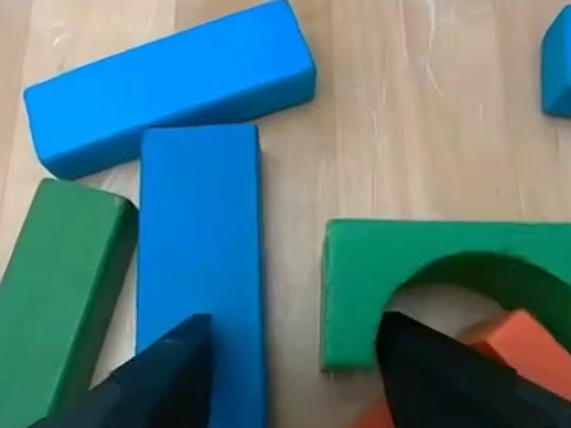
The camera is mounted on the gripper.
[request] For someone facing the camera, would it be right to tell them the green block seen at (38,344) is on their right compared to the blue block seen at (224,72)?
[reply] Yes
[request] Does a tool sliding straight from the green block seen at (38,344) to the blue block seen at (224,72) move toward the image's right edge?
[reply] Yes
